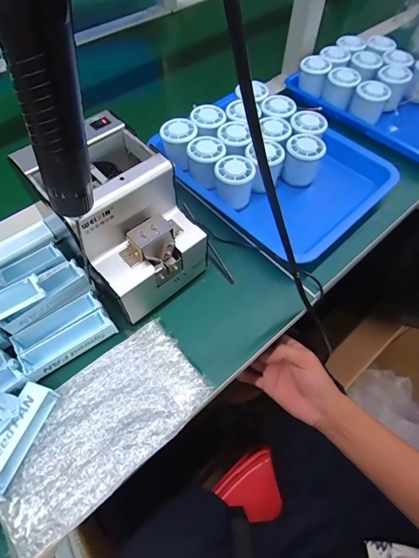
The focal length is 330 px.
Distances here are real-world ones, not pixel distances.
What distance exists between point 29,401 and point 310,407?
32.2 cm

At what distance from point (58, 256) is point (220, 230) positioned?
0.223 meters

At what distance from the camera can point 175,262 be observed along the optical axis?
371 millimetres

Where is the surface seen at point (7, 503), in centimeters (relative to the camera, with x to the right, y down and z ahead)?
(-18.7, 20.8, 30.4)

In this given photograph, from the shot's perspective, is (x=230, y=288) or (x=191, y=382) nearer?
(x=191, y=382)

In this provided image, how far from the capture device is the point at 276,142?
491mm

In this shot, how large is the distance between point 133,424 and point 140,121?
0.555 meters

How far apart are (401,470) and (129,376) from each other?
33.2cm

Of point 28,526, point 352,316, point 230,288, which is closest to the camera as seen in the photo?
point 28,526

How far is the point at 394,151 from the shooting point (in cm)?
58.5

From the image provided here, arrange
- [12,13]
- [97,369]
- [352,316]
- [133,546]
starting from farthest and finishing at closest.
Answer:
[352,316], [133,546], [97,369], [12,13]

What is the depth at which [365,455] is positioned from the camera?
1.284 feet

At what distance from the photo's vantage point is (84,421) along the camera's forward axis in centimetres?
34.3

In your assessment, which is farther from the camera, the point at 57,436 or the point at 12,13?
the point at 57,436

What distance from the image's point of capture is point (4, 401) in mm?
327

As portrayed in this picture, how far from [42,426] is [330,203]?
0.530 meters

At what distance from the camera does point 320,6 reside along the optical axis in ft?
1.856

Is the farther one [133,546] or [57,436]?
[133,546]

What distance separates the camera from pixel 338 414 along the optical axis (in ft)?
1.315

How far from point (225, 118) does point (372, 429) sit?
0.487 meters

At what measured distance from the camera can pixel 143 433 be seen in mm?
334

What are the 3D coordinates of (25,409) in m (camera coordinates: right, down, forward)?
(-0.183, 0.130, 0.326)

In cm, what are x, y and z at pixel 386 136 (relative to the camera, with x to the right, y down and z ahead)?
(30.6, -24.6, 56.6)
